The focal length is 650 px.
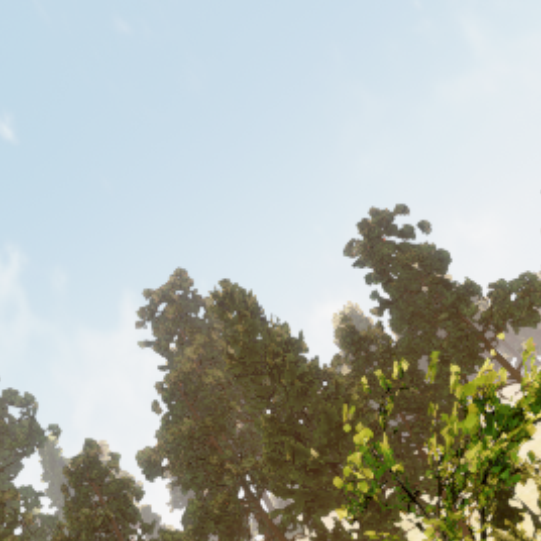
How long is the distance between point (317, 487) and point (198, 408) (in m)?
10.9

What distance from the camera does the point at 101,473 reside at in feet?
175

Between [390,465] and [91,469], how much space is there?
41117mm

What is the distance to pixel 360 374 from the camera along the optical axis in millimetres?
47969

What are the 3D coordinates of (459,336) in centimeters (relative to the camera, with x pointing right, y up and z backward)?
(1231, -444, -4560)

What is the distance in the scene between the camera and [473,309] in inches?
1653

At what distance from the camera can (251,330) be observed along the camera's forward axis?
50913 mm

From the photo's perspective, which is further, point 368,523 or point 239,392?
point 239,392

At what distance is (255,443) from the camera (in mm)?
56826

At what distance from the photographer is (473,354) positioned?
144 feet

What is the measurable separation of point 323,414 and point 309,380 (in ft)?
11.1

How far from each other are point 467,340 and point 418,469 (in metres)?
9.08

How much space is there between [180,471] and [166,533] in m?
7.70

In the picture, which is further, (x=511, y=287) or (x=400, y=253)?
(x=400, y=253)

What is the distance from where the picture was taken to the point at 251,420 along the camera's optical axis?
5832 cm

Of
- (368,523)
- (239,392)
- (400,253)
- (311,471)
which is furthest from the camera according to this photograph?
(239,392)

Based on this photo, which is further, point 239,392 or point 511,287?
point 239,392

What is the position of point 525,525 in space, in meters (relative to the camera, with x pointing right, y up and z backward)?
(24.06, -24.73, -66.36)

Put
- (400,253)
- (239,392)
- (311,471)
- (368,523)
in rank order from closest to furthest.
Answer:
1. (368,523)
2. (311,471)
3. (400,253)
4. (239,392)

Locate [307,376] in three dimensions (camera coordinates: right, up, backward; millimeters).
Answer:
(2349, -7613, -47007)

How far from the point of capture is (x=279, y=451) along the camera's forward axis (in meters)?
46.3

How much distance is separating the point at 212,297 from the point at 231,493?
1560 cm

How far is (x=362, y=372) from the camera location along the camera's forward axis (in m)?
48.4
